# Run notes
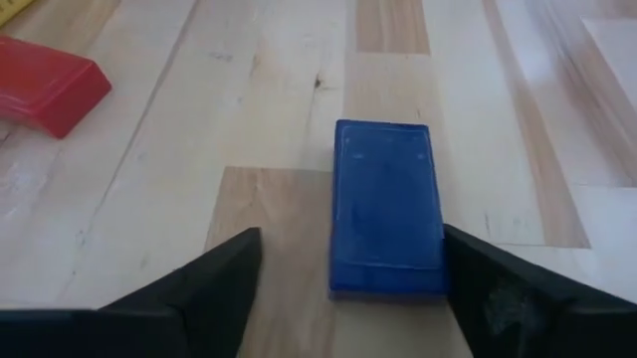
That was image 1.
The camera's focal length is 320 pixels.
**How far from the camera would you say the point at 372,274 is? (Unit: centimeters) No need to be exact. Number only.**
8

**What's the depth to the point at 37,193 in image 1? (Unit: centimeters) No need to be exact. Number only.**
11

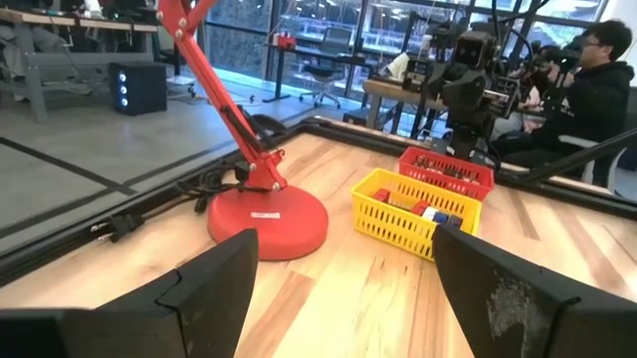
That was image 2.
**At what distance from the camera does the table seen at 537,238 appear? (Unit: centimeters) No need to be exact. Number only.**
49

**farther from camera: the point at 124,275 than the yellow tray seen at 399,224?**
no

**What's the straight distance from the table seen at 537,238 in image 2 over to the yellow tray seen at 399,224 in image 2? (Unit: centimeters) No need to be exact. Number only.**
26

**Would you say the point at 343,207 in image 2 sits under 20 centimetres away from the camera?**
no

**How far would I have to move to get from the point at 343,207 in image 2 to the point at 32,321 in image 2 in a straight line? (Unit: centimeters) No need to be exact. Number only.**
46

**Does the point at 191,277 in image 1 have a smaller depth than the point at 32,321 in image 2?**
no

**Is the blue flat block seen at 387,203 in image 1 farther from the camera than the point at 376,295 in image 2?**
no

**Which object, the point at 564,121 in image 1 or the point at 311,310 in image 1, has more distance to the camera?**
point at 564,121 in image 1

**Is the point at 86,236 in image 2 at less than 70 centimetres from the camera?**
yes

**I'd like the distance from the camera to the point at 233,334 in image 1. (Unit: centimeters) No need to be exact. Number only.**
8

